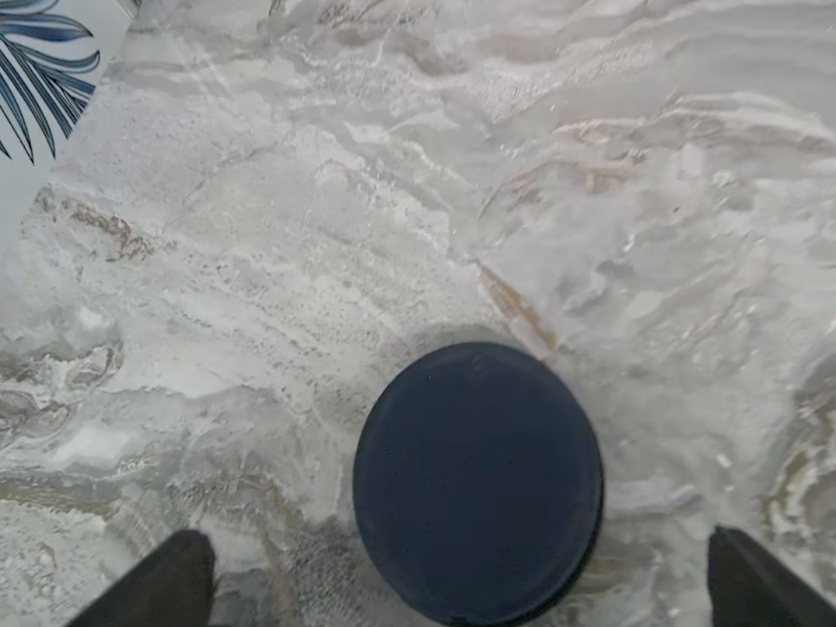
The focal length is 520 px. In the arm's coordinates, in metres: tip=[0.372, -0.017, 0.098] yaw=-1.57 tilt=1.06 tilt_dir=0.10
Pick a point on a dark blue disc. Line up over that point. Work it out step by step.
Dark blue disc: pixel (477, 484)
Going straight down, the gripper lands at: (503, 587)
Offset right in the picture ≈ -0.007 m
Offset up in the picture ≈ 0.025 m
Picture right, in the arm's axes = (cos(yaw), sin(yaw)) = (cos(-1.57), sin(-1.57)) = (0.001, -1.000)
Picture up, in the arm's axes = (-sin(yaw), cos(yaw)) = (1.000, 0.001)
Move = offset right × picture right + offset up × picture up = -0.007 × (0.001, -1.000) + 0.025 × (1.000, 0.001) = (0.025, 0.007) m
New position = tip + move = (0.372, -0.017) + (0.025, 0.007) = (0.397, -0.010) m
Length of the move = √(0.025² + 0.007²) = 0.026 m
Lined up to begin with (within 0.02 m)? 0.026 ≥ 0.02, so no
